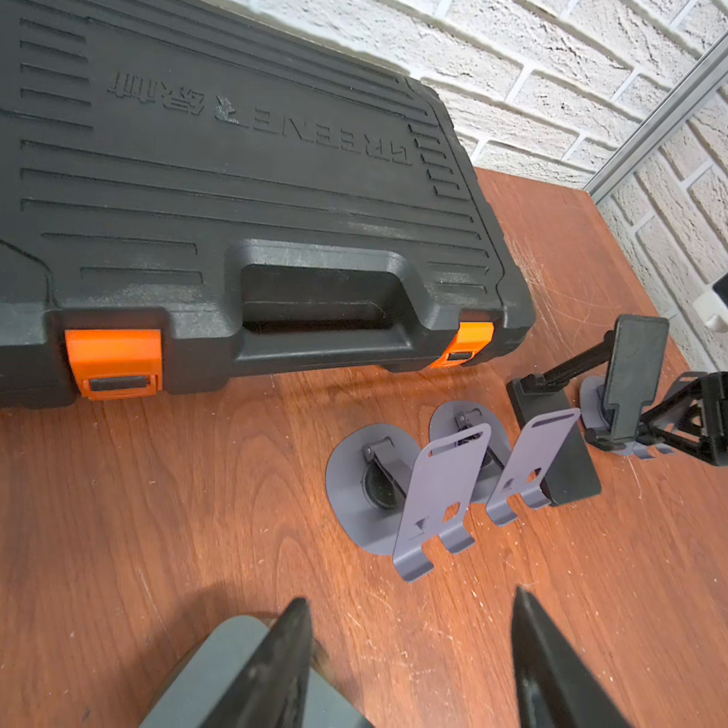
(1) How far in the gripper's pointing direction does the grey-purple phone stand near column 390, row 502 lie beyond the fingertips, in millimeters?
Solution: about 155 millimeters
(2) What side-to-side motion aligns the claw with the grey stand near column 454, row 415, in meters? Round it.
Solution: right: 0.03 meters
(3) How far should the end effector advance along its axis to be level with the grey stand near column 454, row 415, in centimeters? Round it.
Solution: about 23 centimeters
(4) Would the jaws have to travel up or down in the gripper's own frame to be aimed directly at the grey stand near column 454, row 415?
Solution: down
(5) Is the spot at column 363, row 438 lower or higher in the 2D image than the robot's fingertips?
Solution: higher
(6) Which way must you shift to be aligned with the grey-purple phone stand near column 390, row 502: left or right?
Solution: left
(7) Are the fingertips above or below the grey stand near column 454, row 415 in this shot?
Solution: below
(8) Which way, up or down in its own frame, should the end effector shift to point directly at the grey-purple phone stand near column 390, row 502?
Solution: down
